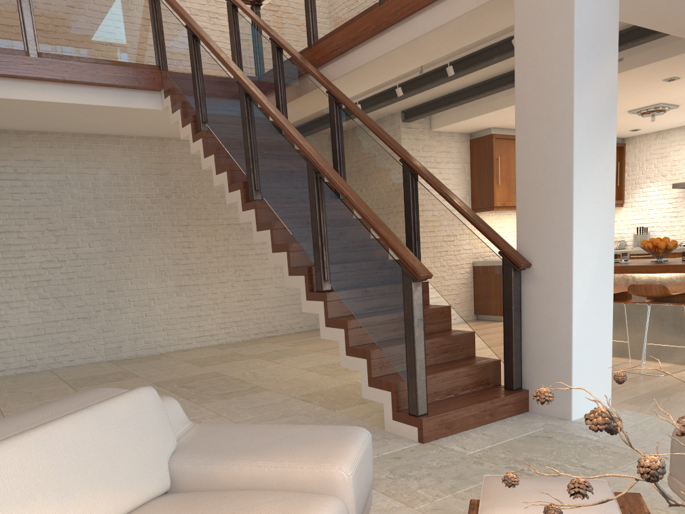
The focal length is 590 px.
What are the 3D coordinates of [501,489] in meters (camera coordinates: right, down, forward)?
(0.51, 0.74, 1.80)

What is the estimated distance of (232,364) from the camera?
685 centimetres

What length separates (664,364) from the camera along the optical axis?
210 inches

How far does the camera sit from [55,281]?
7445mm

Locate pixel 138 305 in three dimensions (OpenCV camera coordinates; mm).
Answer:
(-2753, 645, 7992)

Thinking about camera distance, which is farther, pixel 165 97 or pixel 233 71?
pixel 165 97

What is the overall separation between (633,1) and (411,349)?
9.46 ft

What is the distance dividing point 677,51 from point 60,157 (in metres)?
6.84

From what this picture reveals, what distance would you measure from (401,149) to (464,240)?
1.03 metres

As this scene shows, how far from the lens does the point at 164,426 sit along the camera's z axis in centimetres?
216

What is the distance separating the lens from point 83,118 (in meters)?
7.02

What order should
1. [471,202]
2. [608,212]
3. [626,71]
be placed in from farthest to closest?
[471,202] → [626,71] → [608,212]

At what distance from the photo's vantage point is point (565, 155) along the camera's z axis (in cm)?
383

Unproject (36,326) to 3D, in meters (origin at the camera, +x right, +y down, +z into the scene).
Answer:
(-3.78, 0.85, 7.28)

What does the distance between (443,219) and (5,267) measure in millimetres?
5416

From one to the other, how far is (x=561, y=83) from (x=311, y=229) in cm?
190

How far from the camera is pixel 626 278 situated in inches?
224

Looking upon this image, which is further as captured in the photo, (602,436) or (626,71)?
(626,71)

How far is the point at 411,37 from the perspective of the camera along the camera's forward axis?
5285mm

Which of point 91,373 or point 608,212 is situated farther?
point 91,373

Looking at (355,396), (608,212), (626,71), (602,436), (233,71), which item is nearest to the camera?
(602,436)

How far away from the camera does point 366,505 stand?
218cm

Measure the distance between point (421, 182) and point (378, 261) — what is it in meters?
5.10
